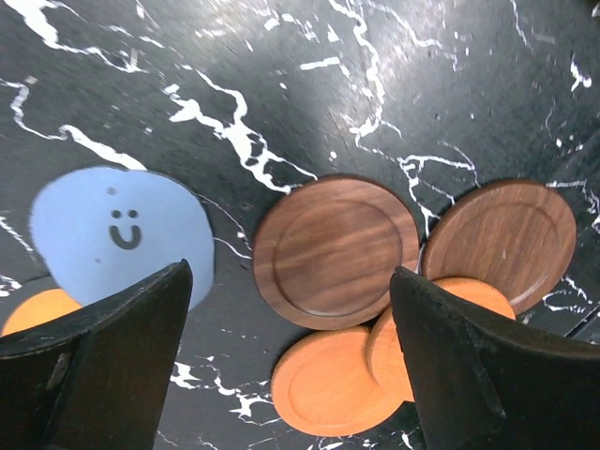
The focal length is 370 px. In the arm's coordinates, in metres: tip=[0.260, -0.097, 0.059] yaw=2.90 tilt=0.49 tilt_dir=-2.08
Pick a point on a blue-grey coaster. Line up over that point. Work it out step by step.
Blue-grey coaster: pixel (109, 225)
Spot straight below the gripper: (279, 236)
Error right in the image ≈ -0.081 m
Error up in the image ≈ 0.009 m
Image right, in the arm's axes = (cos(yaw), sin(yaw)) = (cos(2.90), sin(2.90)) = (-0.971, 0.239)
Image up, in the arm's axes = (-sin(yaw), cos(yaw)) = (-0.239, -0.971)
Move = error right × image right + error up × image up = -0.081 × (-0.971, 0.239) + 0.009 × (-0.239, -0.971) = (0.076, -0.028) m
New position = tip + move = (0.260, -0.097) + (0.076, -0.028) = (0.336, -0.125) m
Distance to move = √(0.076² + (-0.028)²) = 0.081 m
Already lined up (within 0.02 m)? 0.081 ≥ 0.02, so no
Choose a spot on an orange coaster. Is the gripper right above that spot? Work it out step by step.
Orange coaster: pixel (325, 393)
Spot straight below the gripper: (279, 236)
Error right in the image ≈ 0.028 m
Error up in the image ≈ -0.109 m
Image right, in the arm's axes = (cos(yaw), sin(yaw)) = (cos(2.90), sin(2.90)) = (-0.971, 0.239)
Image up, in the arm's axes = (-sin(yaw), cos(yaw)) = (-0.239, -0.971)
Move = error right × image right + error up × image up = 0.028 × (-0.971, 0.239) + (-0.109) × (-0.239, -0.971) = (-0.001, 0.113) m
New position = tip + move = (0.260, -0.097) + (-0.001, 0.113) = (0.259, 0.016) m
Distance to move = √((-0.001)² + 0.113²) = 0.113 m
Lined up (within 0.02 m)? 0.113 ≥ 0.02, so no
